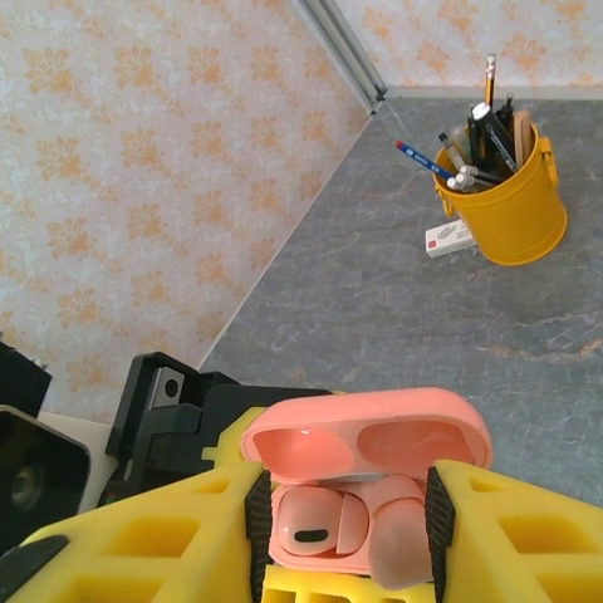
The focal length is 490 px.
The yellow cup at 515,220 reaches the earbud at 320,520 after moving, by the camera's directions, 16 centimetres left, 12 centimetres down and 33 centimetres back.
If the yellow cup were picked up and set down at the salmon-pink charging case at 318,440, it would have traveled across the image to the left.
Considering only the image's vertical axis, the way the salmon-pink charging case at 318,440 lies from the yellow cup is down.
